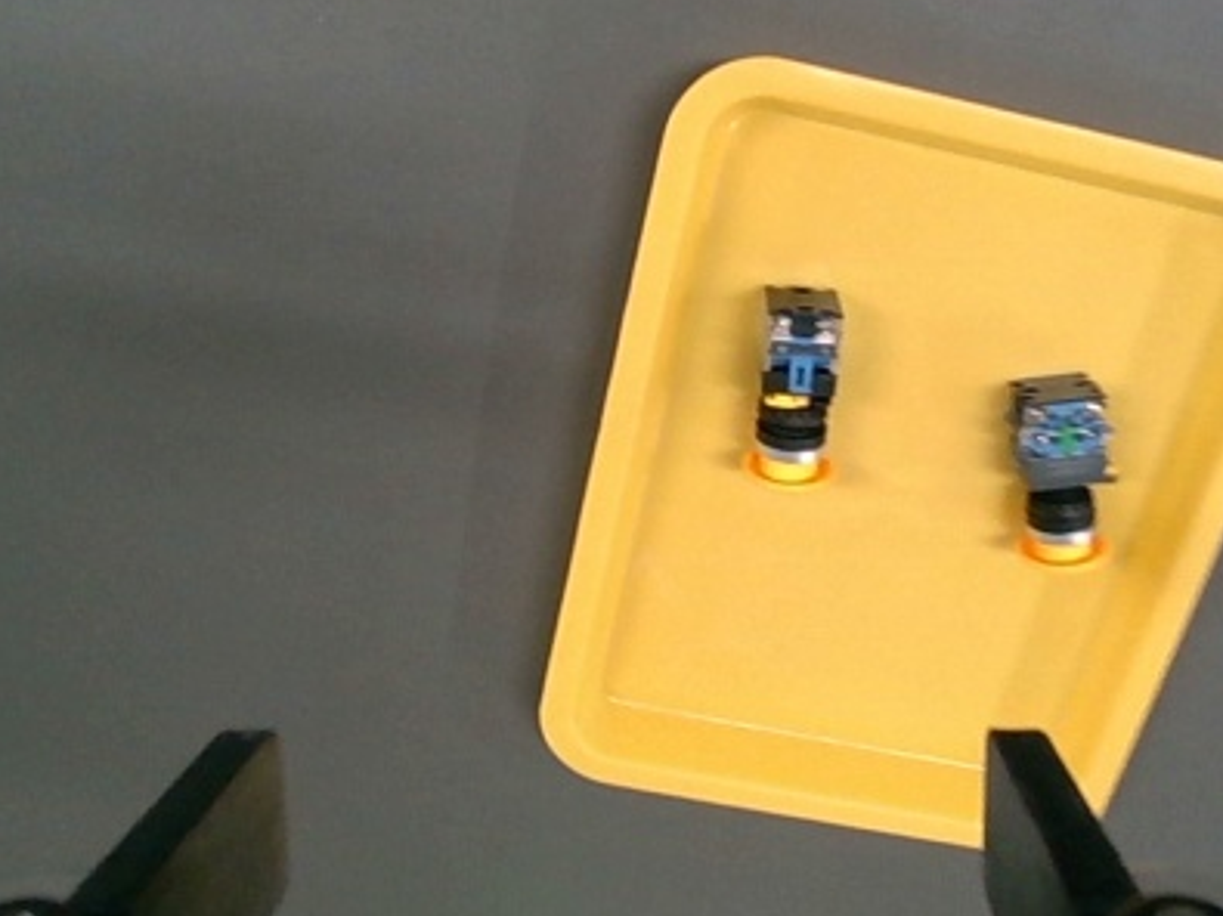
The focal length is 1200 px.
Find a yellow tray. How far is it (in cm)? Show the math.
Pixel: (794, 654)
Edges: (607, 400), (1219, 541)
Size in pixels = √((1219 - 607)² + (541 - 400)²) = 628 px
True size ≈ 26.5 cm
Depth = focal length · true size / size in pixels = 1200 · 26.5 / 628 = 50.6 cm
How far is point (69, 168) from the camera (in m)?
0.476
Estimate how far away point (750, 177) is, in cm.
47.5
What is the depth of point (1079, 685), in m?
0.559
